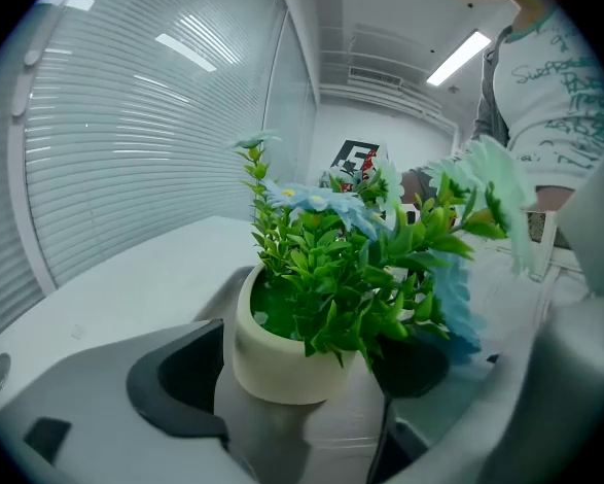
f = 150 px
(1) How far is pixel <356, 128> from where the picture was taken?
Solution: 261.3 cm
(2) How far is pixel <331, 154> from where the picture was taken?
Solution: 283.7 cm
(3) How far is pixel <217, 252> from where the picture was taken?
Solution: 32.4 cm
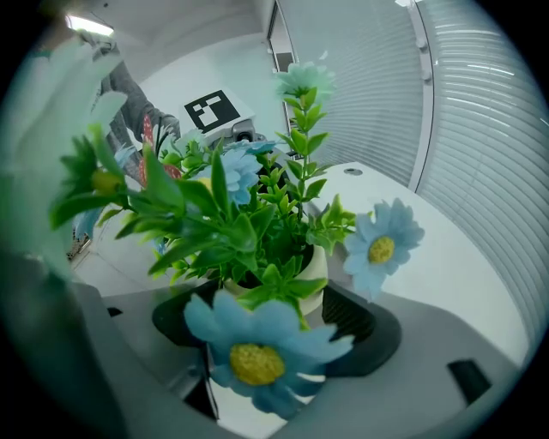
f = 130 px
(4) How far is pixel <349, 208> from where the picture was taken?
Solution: 27.2 cm
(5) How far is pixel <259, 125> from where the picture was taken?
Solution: 180.2 cm
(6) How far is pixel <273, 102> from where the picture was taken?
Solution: 159.0 cm
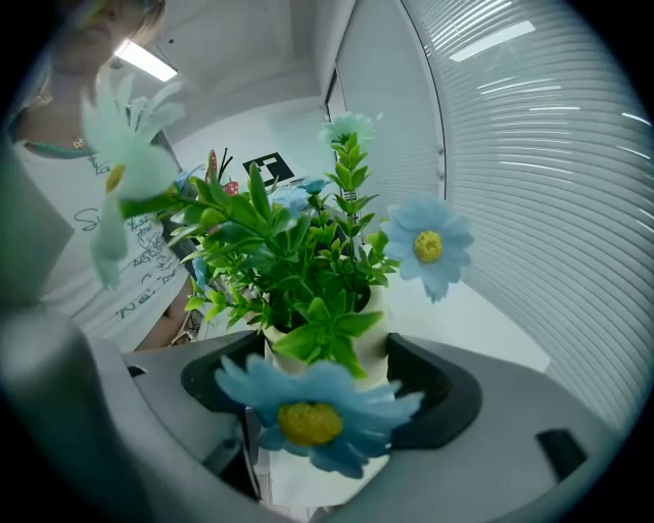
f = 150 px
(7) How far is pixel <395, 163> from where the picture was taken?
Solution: 76.1 cm
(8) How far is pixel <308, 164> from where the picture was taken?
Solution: 215.0 cm
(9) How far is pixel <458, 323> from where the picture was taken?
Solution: 29.8 cm
